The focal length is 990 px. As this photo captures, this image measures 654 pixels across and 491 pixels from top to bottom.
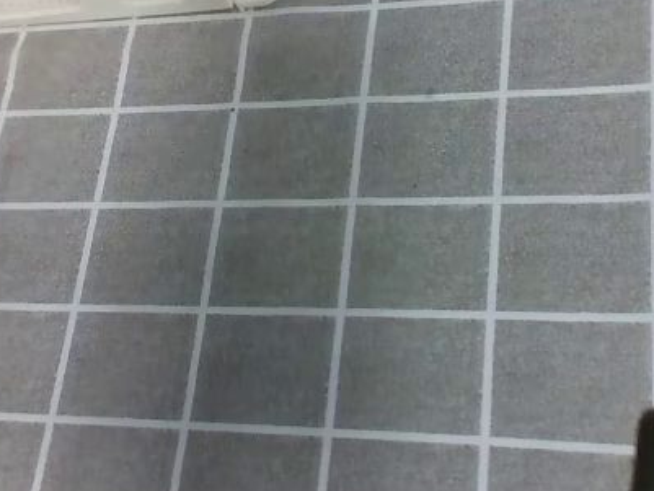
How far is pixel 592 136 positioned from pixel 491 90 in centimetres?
3.6

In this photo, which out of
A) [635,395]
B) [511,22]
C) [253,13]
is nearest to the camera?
[635,395]

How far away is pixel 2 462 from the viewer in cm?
31.6

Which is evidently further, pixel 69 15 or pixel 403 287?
pixel 69 15

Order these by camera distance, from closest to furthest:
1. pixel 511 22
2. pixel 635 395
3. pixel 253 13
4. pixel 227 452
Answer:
pixel 635 395 → pixel 227 452 → pixel 511 22 → pixel 253 13

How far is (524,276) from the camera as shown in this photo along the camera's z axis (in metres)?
0.293

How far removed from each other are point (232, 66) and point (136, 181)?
53 mm

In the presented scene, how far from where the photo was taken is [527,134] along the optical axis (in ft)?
1.018

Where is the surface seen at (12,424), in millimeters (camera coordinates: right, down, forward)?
(-102, 58, 320)

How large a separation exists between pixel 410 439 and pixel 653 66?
136mm

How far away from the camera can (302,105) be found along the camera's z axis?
0.336m

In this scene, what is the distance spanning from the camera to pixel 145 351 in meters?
0.318

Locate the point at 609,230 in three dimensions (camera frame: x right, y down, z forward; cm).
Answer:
(8.3, -0.4, 29.2)

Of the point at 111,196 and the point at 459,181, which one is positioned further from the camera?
the point at 111,196

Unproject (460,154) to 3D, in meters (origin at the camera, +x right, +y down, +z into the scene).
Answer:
(0.042, -0.029, 0.314)

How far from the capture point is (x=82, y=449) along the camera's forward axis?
0.311 meters

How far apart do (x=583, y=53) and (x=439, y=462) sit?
0.446ft

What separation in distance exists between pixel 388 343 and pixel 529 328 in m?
0.041

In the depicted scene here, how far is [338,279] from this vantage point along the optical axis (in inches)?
12.18

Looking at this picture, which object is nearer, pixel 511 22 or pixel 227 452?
pixel 227 452

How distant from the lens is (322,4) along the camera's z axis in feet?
1.146

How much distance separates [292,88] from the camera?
0.340 m

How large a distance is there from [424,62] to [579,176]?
0.066m
